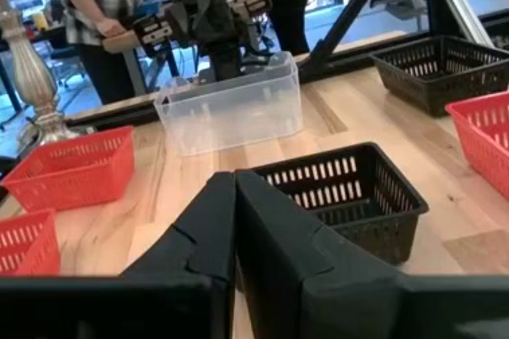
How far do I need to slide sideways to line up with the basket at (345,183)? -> 13 centimeters right
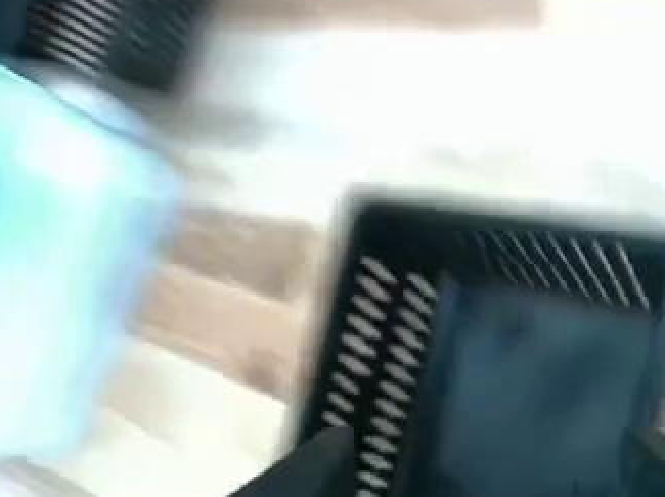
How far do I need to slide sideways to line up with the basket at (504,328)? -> 2 centimeters right
